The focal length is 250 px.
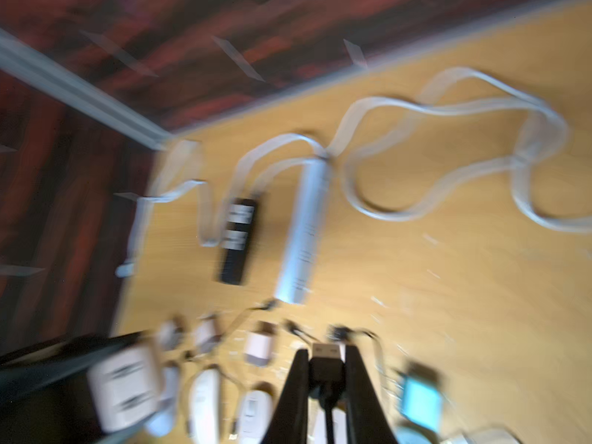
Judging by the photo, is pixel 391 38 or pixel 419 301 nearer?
pixel 419 301

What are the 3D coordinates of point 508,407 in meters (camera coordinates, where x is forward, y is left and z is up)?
(0.251, -0.231, -0.189)

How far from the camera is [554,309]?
0.248 meters

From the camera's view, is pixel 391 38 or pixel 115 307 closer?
pixel 391 38

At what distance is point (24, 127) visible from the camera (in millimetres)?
628

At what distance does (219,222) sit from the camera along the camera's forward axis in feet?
1.891

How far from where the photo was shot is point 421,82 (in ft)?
1.302

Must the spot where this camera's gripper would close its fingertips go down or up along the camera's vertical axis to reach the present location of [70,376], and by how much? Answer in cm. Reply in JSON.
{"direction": "down", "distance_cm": 4.7}

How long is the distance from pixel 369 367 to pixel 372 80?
1.483 ft

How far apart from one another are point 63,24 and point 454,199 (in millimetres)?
773

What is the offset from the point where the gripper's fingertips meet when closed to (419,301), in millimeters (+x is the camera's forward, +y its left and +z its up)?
(227, -158, -50)

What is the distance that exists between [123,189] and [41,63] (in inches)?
12.02

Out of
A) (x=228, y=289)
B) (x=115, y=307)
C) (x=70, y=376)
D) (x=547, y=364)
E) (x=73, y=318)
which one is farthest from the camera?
(x=115, y=307)

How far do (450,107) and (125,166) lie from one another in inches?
34.12

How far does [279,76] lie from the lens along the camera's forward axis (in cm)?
55.1

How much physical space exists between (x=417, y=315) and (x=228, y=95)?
616 mm

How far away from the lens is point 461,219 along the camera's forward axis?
31.8cm

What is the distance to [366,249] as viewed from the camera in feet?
1.243

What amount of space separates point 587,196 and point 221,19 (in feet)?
1.946

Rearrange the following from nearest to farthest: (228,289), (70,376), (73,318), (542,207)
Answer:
(70,376) < (542,207) < (228,289) < (73,318)

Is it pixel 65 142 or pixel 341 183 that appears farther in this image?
pixel 65 142

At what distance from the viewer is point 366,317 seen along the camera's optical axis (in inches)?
13.97

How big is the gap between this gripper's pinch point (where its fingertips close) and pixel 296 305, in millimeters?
335

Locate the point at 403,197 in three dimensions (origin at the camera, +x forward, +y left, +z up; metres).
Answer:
(0.366, -0.167, 0.035)

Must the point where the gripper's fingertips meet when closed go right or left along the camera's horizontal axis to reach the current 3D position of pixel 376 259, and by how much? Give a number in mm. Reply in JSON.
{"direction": "right", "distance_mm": 114}

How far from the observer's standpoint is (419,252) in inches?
13.23

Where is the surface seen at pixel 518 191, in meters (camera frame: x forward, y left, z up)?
(0.289, -0.283, 0.036)
